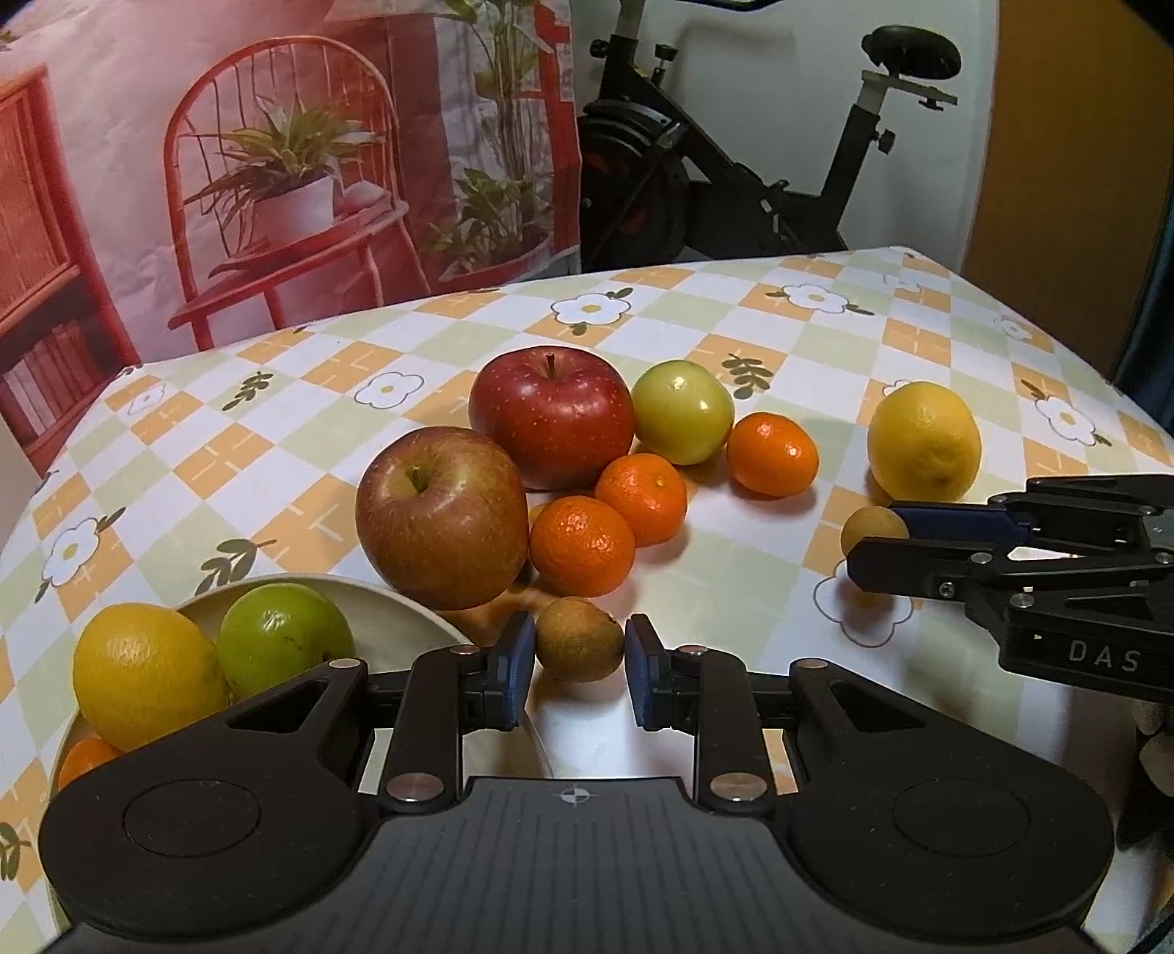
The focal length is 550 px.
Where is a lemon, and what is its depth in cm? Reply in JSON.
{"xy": [923, 432], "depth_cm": 20.3}
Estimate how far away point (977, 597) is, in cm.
13.0
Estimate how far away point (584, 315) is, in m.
0.396
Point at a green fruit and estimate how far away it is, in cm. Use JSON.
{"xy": [279, 630], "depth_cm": 15.3}
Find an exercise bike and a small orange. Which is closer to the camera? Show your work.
Exercise bike: pixel (642, 210), depth ≈ 128.4 cm
Small orange: pixel (580, 544), depth ≈ 19.5 cm
Depths: 19.5 < 128.4
Closer to the camera: small orange
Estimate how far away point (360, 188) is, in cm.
78.2
